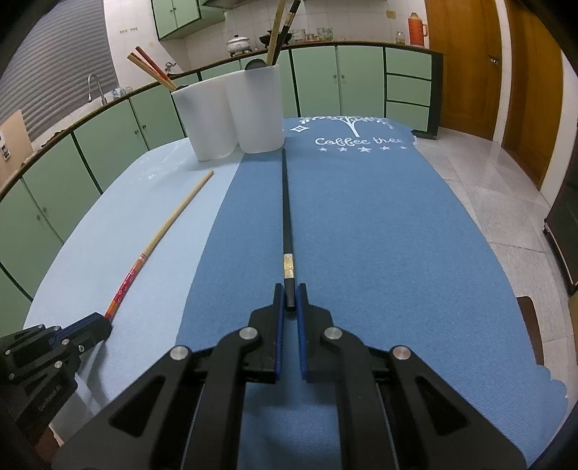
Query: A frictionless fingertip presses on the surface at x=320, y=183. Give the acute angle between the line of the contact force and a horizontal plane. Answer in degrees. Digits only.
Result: 90
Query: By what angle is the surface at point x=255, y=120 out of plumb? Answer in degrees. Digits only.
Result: 2
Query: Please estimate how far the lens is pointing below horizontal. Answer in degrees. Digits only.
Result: 45
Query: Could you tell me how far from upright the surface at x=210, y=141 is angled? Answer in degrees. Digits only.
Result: 3
